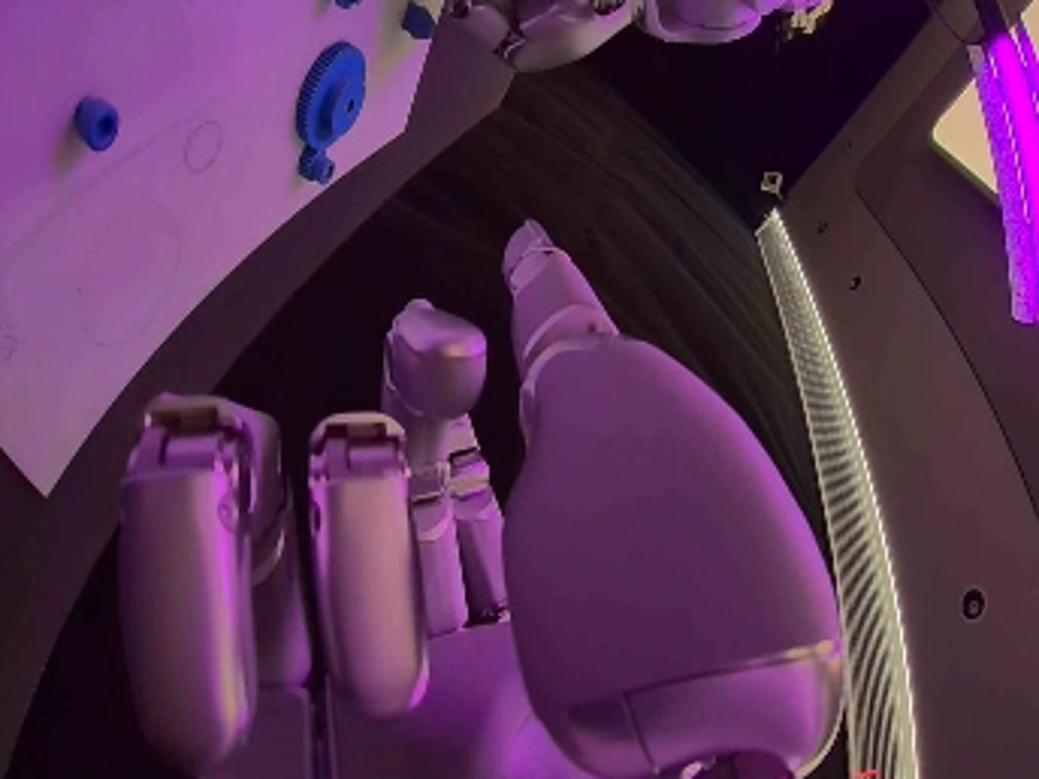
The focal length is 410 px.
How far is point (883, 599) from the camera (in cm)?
97.1
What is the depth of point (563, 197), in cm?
125.6
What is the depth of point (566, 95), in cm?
180.3
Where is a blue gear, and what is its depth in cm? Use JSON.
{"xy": [333, 95], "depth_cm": 21.1}
